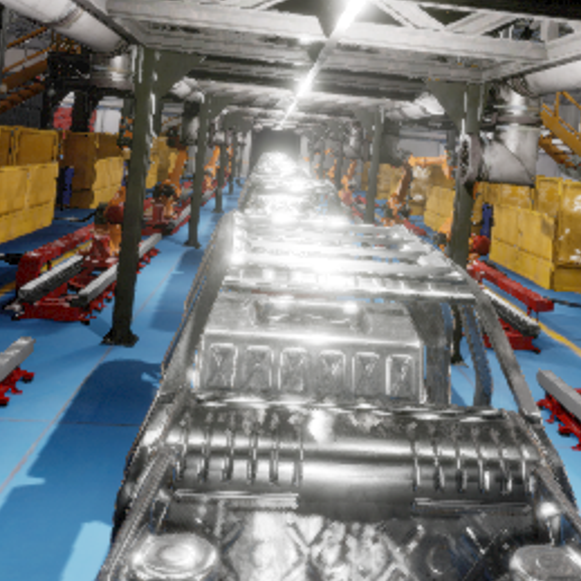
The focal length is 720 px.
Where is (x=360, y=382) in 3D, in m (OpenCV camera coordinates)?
(0.53, 0.61, 5.51)

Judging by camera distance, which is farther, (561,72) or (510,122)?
(510,122)

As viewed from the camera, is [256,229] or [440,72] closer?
[256,229]

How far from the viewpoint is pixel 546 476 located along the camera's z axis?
3.03 m

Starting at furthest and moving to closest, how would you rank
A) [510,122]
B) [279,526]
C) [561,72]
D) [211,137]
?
[211,137] → [510,122] → [561,72] → [279,526]

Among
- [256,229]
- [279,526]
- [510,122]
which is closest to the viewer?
[279,526]

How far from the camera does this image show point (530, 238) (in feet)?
51.8

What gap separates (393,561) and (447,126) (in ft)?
60.2

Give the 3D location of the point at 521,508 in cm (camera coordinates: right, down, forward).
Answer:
(93, 82, 305)

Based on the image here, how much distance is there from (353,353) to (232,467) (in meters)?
2.66

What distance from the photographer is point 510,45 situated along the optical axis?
20.1ft

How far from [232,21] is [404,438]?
4239 millimetres

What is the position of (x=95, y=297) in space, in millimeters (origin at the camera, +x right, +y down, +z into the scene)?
(-2473, -21, 9761)

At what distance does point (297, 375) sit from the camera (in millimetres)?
5498

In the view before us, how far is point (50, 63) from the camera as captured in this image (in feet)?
57.0

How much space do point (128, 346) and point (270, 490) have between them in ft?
19.4

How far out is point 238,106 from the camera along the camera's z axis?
19663mm

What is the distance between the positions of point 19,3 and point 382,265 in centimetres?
316

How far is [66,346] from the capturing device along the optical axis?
8.51m

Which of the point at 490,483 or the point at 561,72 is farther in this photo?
the point at 561,72

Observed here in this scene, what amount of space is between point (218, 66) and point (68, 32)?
402cm

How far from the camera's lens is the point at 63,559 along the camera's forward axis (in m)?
4.62

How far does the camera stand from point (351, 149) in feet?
74.8
